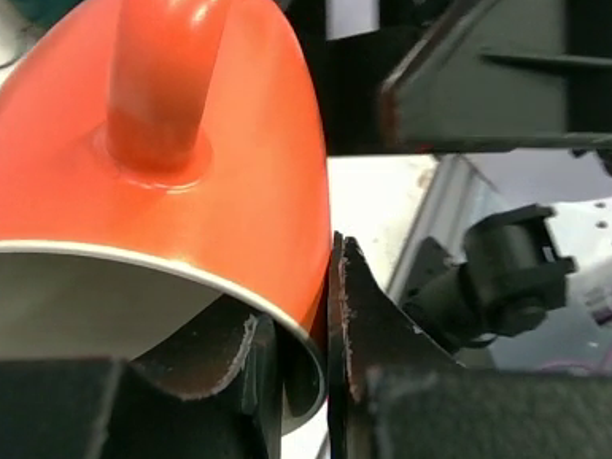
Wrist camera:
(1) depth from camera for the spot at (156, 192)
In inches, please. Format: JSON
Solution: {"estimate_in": 3.8}
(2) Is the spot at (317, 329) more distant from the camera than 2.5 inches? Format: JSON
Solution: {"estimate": true}
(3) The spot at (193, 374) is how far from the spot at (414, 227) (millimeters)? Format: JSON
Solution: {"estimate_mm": 588}
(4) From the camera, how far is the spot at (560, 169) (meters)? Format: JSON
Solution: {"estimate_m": 0.761}
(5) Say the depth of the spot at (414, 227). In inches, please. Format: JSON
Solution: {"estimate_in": 25.7}
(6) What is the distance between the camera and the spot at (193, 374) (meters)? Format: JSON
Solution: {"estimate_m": 0.078}
